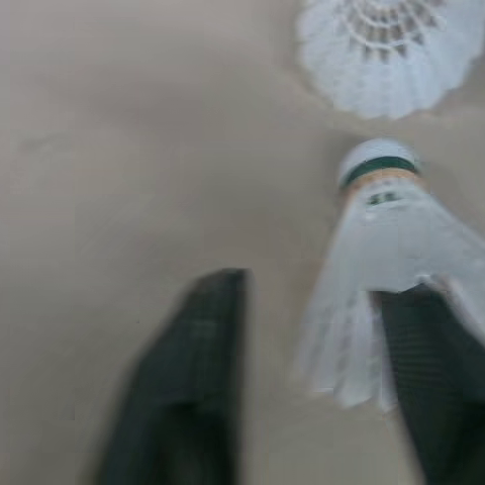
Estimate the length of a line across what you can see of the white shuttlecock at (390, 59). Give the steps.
Real size ≈ 7.8 cm
Endpoints: (300, 59), (474, 59)
Size in the image = 474 − 300 = 174 px
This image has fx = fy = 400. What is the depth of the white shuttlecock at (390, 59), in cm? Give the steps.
Distance = focal length × real size ÷ size in the image = 400 × 7.8 ÷ 174 = 17.9 cm
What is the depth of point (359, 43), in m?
0.177
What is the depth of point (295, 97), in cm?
18.9
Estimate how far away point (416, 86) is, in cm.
17.6
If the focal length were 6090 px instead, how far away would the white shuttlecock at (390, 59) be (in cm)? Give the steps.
Distance = focal length × real size ÷ size in the image = 6090 × 7.8 ÷ 174 = 273.0 cm
